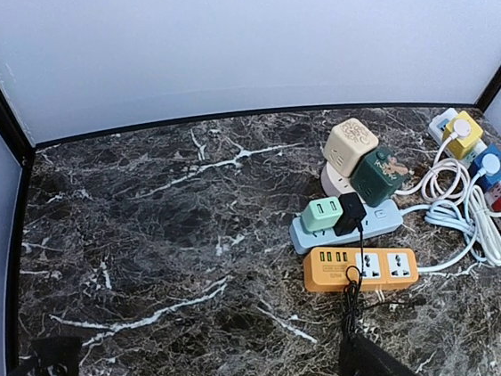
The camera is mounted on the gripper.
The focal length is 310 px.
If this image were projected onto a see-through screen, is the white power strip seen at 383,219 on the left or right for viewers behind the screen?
left
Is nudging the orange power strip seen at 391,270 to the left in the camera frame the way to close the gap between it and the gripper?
yes
